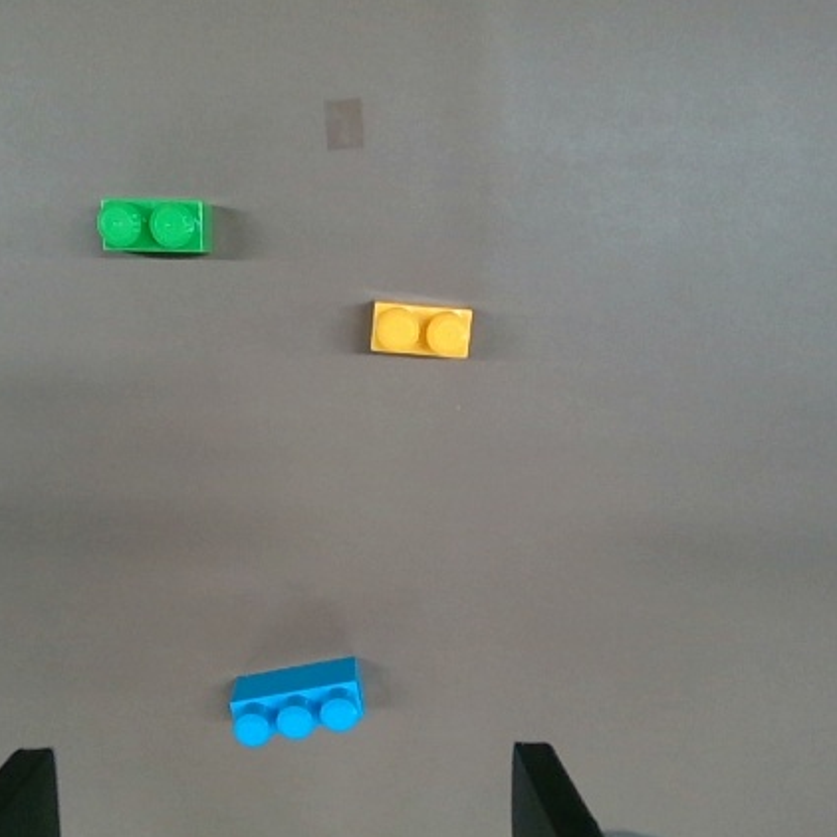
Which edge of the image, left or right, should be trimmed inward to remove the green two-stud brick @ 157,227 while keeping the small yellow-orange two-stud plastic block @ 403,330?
left
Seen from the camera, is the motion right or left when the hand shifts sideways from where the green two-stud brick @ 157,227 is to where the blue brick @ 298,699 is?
right
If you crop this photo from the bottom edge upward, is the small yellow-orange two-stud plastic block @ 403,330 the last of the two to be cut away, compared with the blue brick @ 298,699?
yes
